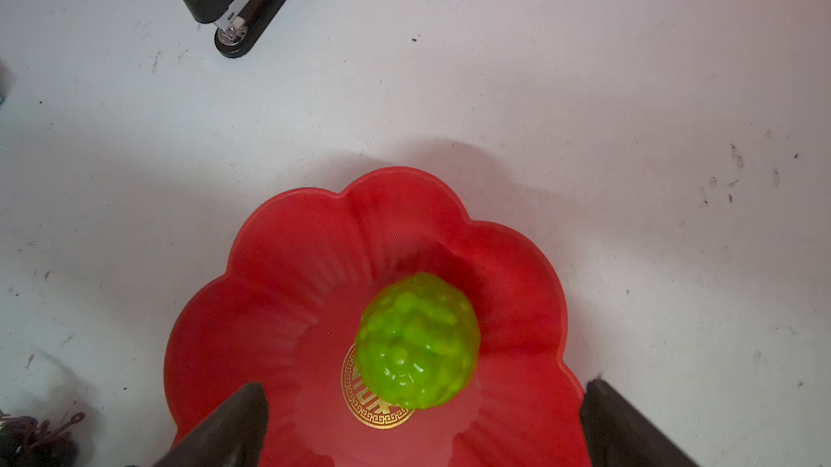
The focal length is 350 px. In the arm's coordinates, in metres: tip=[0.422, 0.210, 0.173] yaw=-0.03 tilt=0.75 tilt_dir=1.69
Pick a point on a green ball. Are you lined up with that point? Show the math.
Green ball: at (418, 340)
Going straight down, the gripper lands at: (443, 356)
Offset right in the image ~ -0.013 m
Offset up in the image ~ 0.007 m
Image right, in the arm's axes = (cos(yaw), sin(yaw)) = (cos(-0.03), sin(-0.03)) = (1.000, -0.030)
Image up, in the arm's axes = (-sin(yaw), cos(yaw)) = (0.030, 1.000)
Move = offset right * image right + offset up * image up = -0.013 * (1.000, -0.030) + 0.007 * (0.030, 1.000) = (-0.013, 0.007) m
Target = tip + move = (0.422, 0.210) + (-0.013, 0.007) = (0.409, 0.217) m
Length of the move = sqrt((-0.013)**2 + 0.007**2) = 0.015 m
Lined up (within 0.02 m)? 0.015 < 0.02, so yes
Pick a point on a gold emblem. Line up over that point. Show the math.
Gold emblem: at (380, 416)
Going straight down, the gripper lands at: (443, 356)
Offset right in the image ~ -0.050 m
Offset up in the image ~ -0.046 m
Image right, in the arm's axes = (cos(yaw), sin(yaw)) = (cos(-0.03), sin(-0.03)) = (1.000, -0.030)
Image up, in the arm's axes = (-sin(yaw), cos(yaw)) = (0.030, 1.000)
Move = offset right * image right + offset up * image up = -0.050 * (1.000, -0.030) + (-0.046) * (0.030, 1.000) = (-0.051, -0.044) m
Target = tip + move = (0.422, 0.210) + (-0.051, -0.044) = (0.371, 0.166) m
Length of the move = sqrt((-0.051)**2 + (-0.044)**2) = 0.067 m
Lined up before the move (within 0.02 m)? 0.067 >= 0.02, so no
